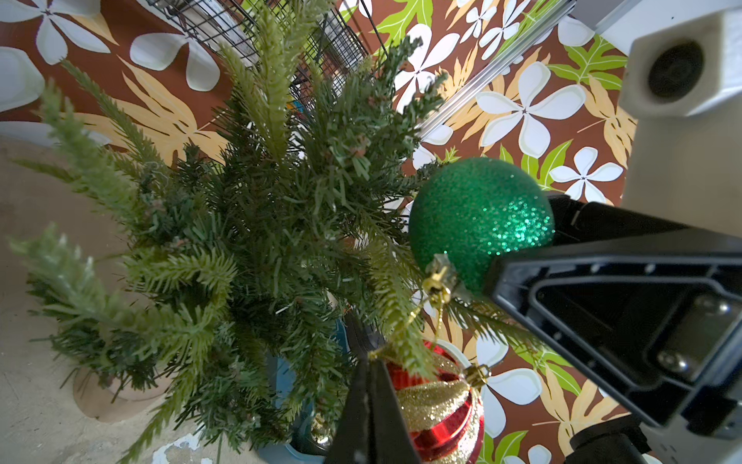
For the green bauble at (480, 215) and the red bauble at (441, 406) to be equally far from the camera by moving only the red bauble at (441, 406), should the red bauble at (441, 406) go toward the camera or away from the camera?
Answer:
toward the camera
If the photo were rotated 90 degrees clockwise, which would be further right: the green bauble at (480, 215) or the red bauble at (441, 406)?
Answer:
the green bauble
